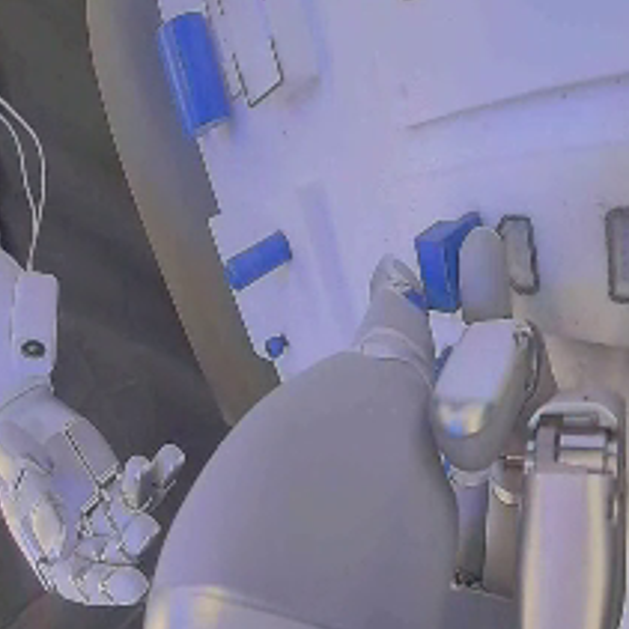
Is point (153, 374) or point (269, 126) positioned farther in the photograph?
point (153, 374)

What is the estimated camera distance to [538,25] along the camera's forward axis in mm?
88

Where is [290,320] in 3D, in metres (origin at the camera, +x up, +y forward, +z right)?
(-0.003, 0.287, -0.017)

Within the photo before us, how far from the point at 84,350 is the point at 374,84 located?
107.7 centimetres

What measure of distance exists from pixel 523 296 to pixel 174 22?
23.7cm

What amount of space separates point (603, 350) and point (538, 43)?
8.2 centimetres

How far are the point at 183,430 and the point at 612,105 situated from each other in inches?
49.23

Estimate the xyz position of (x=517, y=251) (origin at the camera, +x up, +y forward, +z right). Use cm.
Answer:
(1.8, 12.1, 6.6)

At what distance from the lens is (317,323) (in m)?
0.26

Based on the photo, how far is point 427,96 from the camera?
12.8 centimetres

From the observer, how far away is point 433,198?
147mm

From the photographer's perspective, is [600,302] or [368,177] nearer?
[600,302]

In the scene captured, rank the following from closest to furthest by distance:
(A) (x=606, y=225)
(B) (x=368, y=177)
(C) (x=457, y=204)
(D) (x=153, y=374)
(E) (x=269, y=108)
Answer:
(A) (x=606, y=225) < (C) (x=457, y=204) < (B) (x=368, y=177) < (E) (x=269, y=108) < (D) (x=153, y=374)

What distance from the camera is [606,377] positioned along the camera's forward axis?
0.374 feet

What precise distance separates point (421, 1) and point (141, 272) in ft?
3.66

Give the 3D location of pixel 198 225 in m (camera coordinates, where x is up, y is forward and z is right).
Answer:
(0.076, 0.429, -0.125)

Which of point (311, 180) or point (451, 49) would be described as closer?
point (451, 49)

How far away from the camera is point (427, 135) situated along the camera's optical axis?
0.14m

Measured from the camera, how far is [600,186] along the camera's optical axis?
9.0 cm

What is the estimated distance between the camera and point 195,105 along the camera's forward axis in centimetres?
24.2

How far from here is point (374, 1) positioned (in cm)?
13.2

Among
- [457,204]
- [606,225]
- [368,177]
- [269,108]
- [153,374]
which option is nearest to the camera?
[606,225]

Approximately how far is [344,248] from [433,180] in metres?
0.07
